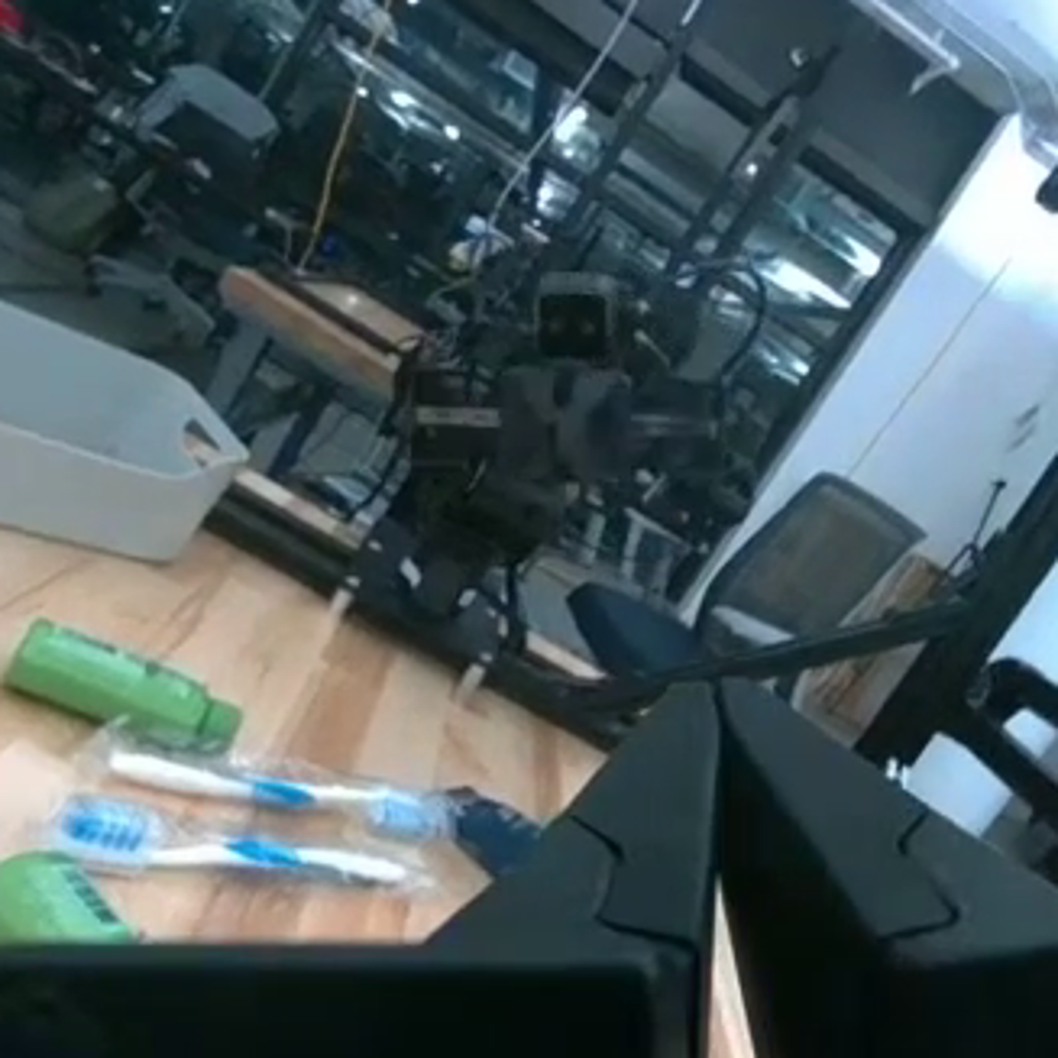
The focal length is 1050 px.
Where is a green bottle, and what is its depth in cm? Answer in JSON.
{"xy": [69, 668], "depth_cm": 43.9}
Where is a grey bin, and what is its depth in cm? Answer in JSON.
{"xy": [53, 457], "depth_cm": 55.0}
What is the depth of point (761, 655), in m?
0.790
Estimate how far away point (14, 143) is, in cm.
436.5
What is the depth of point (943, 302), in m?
4.503
